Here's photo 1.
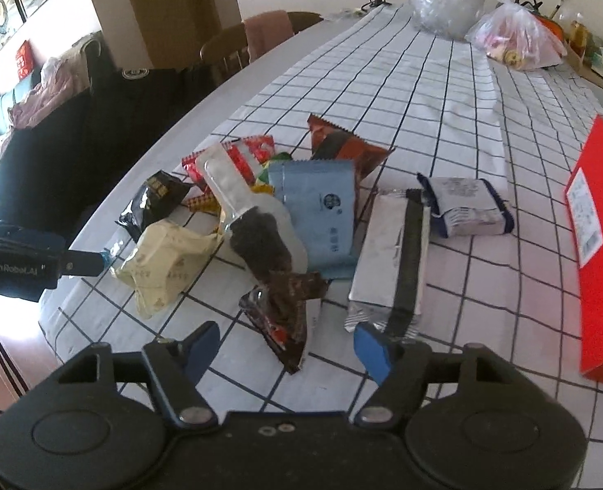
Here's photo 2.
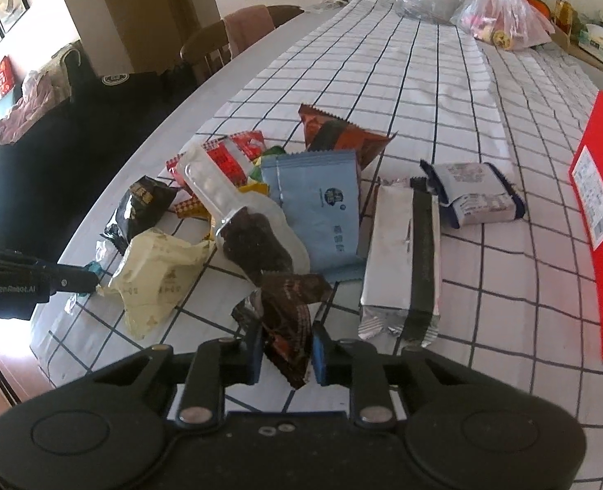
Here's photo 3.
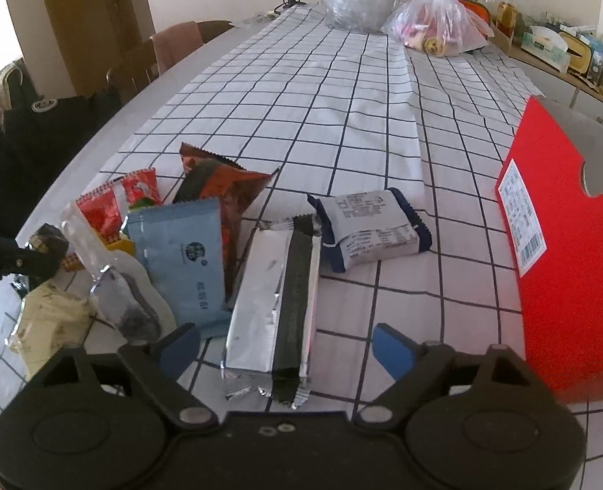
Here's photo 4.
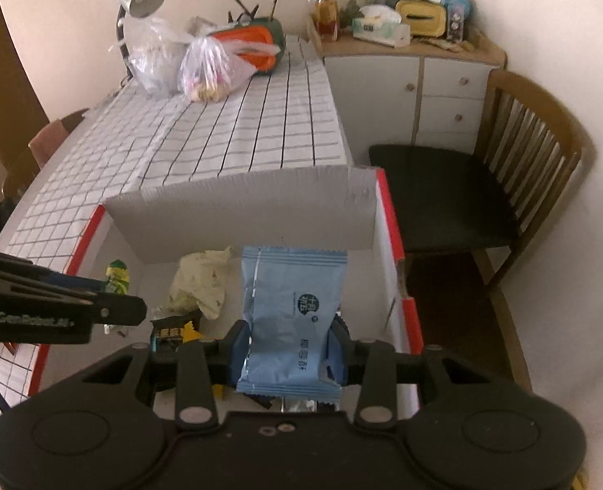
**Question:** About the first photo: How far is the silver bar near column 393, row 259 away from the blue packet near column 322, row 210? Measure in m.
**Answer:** 0.057 meters

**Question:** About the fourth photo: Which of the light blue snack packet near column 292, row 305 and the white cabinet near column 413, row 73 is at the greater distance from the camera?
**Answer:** the white cabinet

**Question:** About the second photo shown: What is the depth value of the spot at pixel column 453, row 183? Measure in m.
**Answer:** 0.210 meters

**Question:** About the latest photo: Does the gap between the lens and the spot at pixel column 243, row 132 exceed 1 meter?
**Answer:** nope

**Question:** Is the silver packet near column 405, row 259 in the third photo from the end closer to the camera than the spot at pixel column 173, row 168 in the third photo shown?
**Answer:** yep

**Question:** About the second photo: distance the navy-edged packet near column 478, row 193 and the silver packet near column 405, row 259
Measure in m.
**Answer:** 0.092 meters

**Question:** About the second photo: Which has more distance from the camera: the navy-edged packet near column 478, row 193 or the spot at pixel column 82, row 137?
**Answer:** the spot at pixel column 82, row 137

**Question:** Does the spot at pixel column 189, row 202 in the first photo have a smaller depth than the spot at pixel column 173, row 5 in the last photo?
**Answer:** yep

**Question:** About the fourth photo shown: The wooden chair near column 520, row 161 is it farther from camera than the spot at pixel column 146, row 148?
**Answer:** yep

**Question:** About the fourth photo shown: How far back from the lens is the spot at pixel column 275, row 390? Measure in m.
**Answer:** 0.135 meters

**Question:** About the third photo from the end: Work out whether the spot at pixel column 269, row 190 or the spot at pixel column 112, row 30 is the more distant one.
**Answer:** the spot at pixel column 112, row 30

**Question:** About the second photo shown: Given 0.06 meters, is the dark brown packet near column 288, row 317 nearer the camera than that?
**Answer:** nope

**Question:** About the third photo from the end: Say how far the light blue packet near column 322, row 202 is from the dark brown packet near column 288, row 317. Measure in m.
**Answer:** 0.083 meters

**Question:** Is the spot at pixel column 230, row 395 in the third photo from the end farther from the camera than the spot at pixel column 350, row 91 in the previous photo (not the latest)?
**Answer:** nope

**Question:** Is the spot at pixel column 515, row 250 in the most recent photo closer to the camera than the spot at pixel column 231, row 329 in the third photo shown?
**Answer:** nope

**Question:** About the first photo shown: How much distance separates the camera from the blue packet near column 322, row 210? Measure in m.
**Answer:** 0.207 meters

